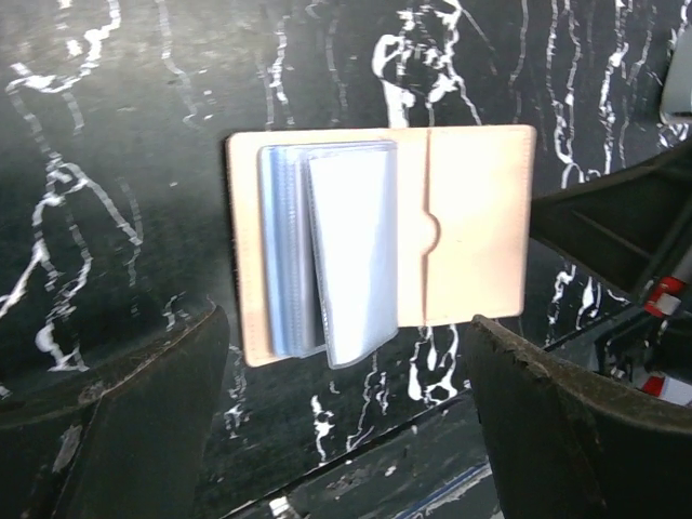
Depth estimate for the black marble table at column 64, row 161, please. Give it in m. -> Approximately 0.162 m.
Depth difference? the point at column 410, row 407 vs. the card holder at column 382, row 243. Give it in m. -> Approximately 0.062 m.
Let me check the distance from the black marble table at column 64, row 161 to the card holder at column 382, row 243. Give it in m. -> Approximately 0.132 m.
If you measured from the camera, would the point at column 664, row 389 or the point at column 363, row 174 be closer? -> The point at column 363, row 174.
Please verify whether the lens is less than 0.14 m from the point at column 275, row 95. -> No.
